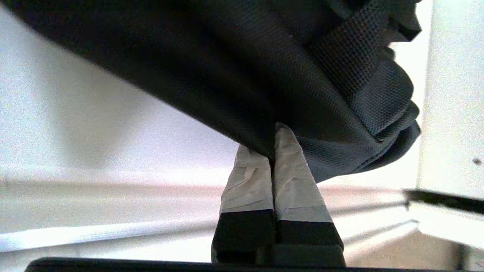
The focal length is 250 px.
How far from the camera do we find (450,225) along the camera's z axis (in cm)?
45.7

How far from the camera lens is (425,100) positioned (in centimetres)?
53.4

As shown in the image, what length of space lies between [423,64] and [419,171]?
23.1 cm

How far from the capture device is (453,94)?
500 mm

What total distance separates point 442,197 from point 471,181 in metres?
0.056

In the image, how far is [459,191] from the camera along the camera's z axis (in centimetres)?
46.7

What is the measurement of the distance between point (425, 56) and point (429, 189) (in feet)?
0.936

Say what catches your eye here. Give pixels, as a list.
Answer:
- broad strap (355, 57)

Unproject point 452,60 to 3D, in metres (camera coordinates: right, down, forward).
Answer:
(0.436, -0.165, 0.509)

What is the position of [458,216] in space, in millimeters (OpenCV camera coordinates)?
(393, 141, 446)

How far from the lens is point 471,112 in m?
0.475

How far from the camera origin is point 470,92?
48.0cm

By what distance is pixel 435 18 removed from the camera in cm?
53.1

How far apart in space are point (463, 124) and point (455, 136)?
2.5 centimetres

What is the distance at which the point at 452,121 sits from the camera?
0.494 m
